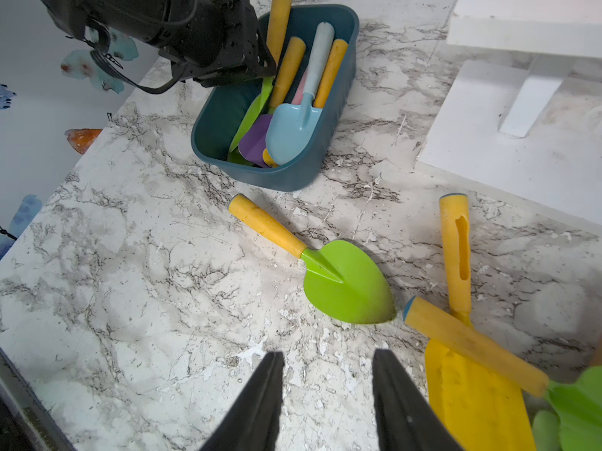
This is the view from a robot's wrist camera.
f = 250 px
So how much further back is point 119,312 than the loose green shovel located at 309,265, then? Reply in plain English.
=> Depth-wise, point 119,312 exceeds the loose green shovel located at 309,265 by 2.5 inches.
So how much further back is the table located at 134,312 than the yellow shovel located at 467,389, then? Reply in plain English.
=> Depth-wise, the table located at 134,312 exceeds the yellow shovel located at 467,389 by 5.4 inches.
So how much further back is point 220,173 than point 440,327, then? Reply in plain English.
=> Depth-wise, point 220,173 exceeds point 440,327 by 6.8 inches.
